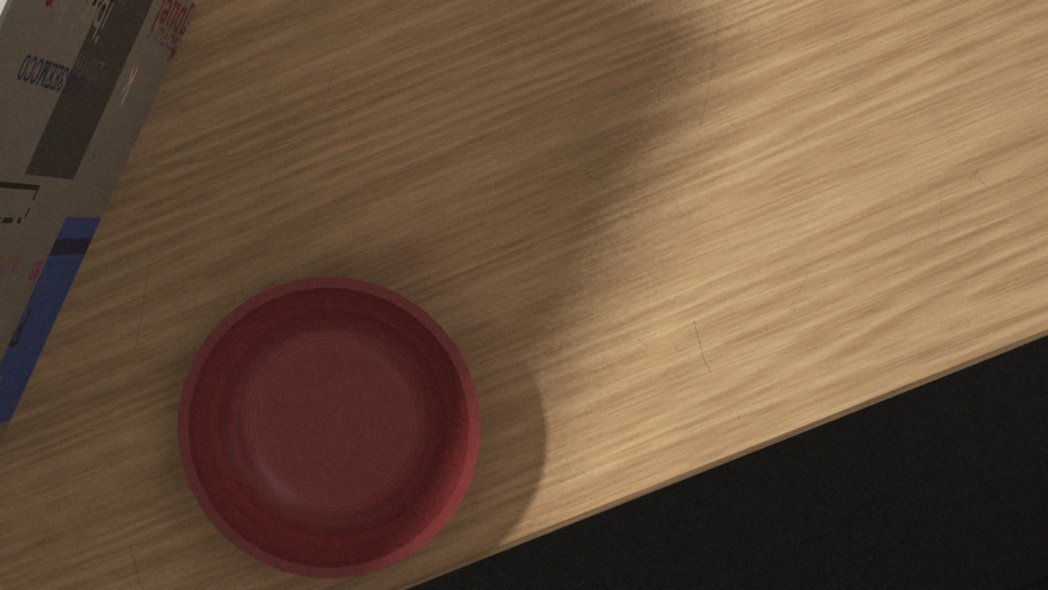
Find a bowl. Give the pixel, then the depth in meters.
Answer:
(328, 427), 0.505 meters

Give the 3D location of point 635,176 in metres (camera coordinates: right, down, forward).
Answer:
(0.032, -0.034, 0.507)

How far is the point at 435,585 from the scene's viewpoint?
3.693 ft

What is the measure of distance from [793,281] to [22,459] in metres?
0.226

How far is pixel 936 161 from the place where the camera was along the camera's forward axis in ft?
1.661

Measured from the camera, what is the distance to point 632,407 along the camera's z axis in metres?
0.509

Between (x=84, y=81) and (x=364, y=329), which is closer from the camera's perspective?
(x=84, y=81)

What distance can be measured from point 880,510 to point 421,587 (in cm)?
29.3

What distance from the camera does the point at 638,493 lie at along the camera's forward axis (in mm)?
511

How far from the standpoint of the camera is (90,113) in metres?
0.445

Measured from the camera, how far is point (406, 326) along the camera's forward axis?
1.621 feet

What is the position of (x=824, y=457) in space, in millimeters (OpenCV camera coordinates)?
(189, 103, 1123)

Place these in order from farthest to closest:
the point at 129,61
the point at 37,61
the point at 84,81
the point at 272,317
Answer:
the point at 272,317 > the point at 129,61 > the point at 84,81 > the point at 37,61

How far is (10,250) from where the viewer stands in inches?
16.94

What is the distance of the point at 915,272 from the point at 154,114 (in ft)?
0.724

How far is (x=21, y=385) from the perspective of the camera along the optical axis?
502 mm

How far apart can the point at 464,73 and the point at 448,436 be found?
10.2cm

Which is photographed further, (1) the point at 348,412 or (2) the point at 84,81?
(1) the point at 348,412
